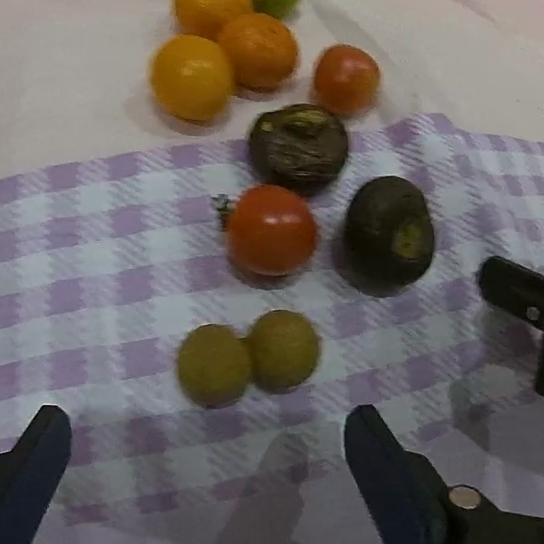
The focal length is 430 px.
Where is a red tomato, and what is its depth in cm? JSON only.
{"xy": [272, 229], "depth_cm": 13.5}
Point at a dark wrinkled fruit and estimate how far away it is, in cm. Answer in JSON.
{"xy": [388, 234], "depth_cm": 13.8}
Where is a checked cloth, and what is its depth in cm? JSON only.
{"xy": [87, 269], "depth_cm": 15.4}
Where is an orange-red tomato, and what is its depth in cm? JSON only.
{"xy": [344, 79], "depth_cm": 16.7}
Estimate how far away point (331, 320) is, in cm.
15.4
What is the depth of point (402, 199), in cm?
14.0
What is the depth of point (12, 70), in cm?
18.7
